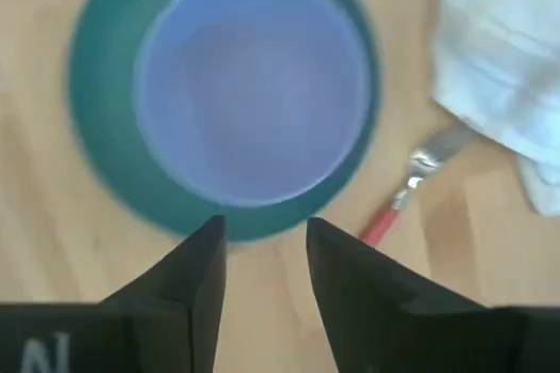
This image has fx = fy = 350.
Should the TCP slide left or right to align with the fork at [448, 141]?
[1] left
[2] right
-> 2
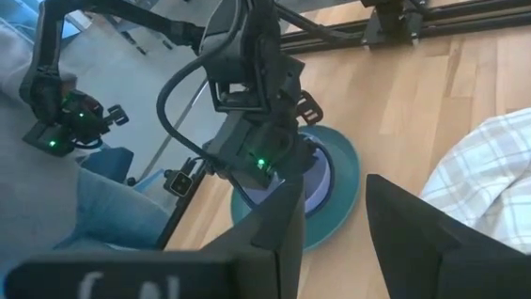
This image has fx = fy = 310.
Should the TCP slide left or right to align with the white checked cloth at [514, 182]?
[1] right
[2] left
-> 1
